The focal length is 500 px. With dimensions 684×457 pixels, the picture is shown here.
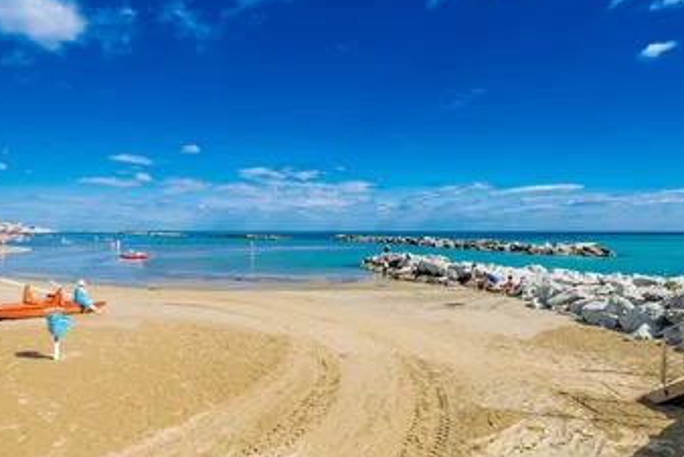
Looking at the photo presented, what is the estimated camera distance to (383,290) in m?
29.0

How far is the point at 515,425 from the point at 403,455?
2.14 metres

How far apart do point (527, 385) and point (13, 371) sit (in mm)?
10704

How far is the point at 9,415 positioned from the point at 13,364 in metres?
3.30

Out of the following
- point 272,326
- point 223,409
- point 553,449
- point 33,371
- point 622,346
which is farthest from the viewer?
point 272,326

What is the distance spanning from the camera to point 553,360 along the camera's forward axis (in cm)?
1252

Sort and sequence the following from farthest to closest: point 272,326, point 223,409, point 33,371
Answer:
1. point 272,326
2. point 33,371
3. point 223,409

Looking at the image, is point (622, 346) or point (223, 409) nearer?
point (223, 409)

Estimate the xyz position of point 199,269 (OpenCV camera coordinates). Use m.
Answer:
(-11.68, 3.37, 41.93)

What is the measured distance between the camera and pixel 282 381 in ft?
35.5

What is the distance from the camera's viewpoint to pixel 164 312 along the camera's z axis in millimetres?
19488

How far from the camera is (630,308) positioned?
636 inches

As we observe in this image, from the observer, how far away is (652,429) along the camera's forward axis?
8.09 m

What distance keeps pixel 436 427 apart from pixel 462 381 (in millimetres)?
2672

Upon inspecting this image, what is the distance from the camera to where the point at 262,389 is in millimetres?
10288

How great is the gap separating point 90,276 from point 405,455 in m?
34.3

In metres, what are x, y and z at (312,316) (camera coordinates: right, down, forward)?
(-1.06, 3.24, 18.94)

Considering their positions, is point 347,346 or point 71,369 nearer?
point 71,369

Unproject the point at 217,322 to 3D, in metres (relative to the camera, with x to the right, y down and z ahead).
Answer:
(-4.22, 3.19, 17.52)

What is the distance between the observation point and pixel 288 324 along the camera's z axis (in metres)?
17.3

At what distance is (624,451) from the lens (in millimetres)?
7291

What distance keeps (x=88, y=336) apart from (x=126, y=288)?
47.7 ft

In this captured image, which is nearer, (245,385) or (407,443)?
(407,443)
